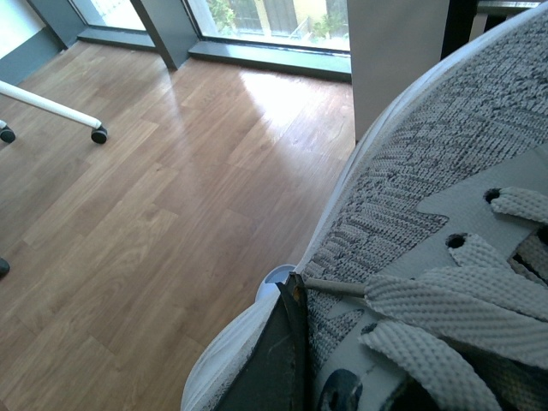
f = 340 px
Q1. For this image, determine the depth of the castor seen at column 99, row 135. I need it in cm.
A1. around 140.5 centimetres

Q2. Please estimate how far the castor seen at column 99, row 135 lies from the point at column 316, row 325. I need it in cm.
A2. around 154.9 centimetres

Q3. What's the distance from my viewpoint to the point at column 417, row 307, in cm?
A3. around 6.8 centimetres

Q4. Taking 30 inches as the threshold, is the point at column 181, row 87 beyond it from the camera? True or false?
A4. true

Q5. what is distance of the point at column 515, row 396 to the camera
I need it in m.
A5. around 0.064 metres

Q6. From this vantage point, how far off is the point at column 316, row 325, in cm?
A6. around 8.2 centimetres

